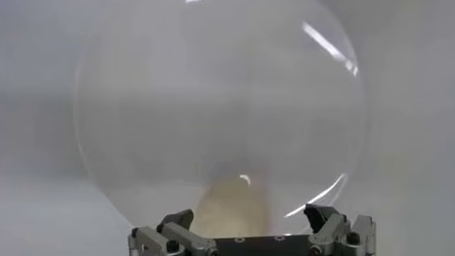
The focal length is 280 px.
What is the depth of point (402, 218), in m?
0.36
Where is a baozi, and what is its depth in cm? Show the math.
Pixel: (232, 209)
Edges: (195, 207), (268, 205)
Size in the image = √((268 - 195)² + (207 - 205)²) = 73 px
Actual size ≈ 8.5 cm
Depth = focal length · actual size / size in the image = 280 · 8.5 / 73 = 32.6 cm
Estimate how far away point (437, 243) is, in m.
0.37
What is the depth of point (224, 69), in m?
0.31
